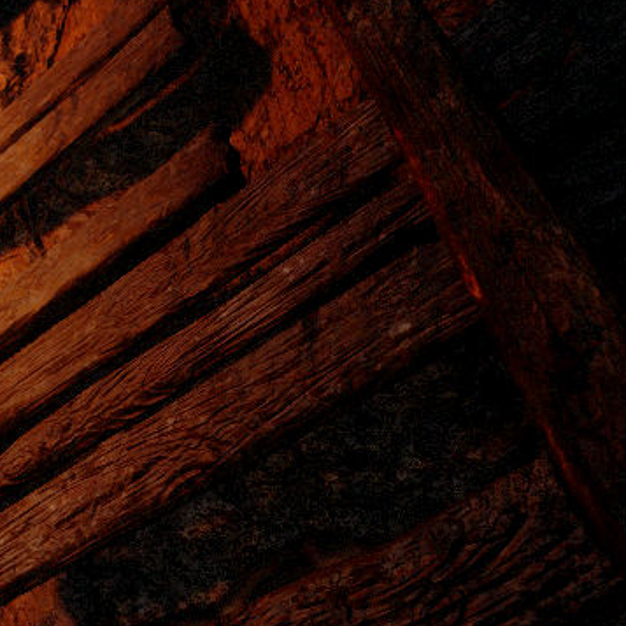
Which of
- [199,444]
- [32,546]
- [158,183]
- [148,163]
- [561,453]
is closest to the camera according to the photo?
[561,453]

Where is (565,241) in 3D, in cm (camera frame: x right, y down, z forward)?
(36, -10, 78)

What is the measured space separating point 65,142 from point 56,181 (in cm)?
29

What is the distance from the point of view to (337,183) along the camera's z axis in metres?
1.43

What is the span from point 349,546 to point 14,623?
3.81 ft

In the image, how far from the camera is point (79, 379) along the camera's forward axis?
5.56ft

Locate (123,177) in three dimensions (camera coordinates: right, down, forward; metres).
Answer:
(-0.74, -0.53, 2.37)

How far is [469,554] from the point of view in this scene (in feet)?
2.97

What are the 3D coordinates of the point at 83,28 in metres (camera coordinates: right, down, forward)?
(-0.99, -1.23, 2.68)

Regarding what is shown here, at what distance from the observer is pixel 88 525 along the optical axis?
143cm

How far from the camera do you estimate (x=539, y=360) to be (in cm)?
71

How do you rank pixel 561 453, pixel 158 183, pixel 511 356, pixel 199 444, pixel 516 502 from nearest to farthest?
pixel 561 453, pixel 511 356, pixel 516 502, pixel 199 444, pixel 158 183

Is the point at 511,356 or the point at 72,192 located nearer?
the point at 511,356

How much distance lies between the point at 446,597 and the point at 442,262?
652 mm

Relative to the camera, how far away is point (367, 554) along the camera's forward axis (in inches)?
40.0

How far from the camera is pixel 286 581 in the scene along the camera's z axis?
1.61 metres

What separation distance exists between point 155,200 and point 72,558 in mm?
1025

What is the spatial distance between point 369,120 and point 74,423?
1148mm

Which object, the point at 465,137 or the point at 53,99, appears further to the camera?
the point at 53,99

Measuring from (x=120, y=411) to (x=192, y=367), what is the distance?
0.25 meters

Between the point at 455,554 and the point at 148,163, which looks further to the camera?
the point at 148,163

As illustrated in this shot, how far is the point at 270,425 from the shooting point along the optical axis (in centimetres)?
125

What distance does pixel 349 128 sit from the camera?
4.85 ft
